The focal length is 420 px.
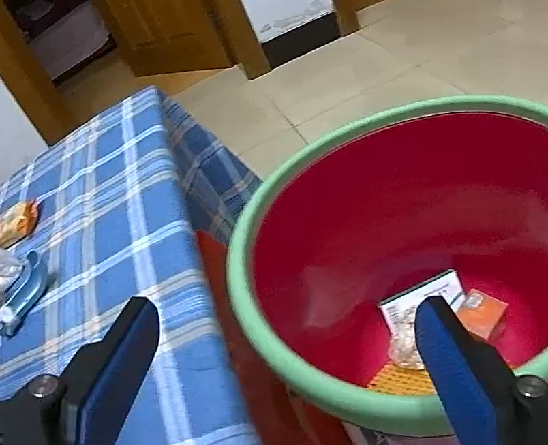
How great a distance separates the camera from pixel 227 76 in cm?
179.7

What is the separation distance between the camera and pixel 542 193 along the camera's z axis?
0.268 m

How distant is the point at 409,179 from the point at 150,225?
0.706ft

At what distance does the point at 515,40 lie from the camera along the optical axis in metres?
1.235

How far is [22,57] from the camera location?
1358 millimetres

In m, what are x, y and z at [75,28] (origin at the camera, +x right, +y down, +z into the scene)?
(-1.618, -1.526, 2.838)

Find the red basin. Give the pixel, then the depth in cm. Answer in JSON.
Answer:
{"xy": [427, 190], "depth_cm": 35.0}

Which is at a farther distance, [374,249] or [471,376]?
[374,249]

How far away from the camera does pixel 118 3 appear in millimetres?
1870

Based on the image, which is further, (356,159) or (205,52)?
(205,52)

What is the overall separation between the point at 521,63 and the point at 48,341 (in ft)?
4.752

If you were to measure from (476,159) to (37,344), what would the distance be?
1.182 ft

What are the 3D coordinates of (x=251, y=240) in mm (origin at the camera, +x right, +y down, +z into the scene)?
(-15, 12, 272)

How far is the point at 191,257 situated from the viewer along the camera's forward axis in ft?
0.839

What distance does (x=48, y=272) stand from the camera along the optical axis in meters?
0.300

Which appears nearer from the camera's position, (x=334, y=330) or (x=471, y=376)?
(x=471, y=376)

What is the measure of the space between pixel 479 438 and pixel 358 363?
351 millimetres

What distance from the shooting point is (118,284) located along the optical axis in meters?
0.261
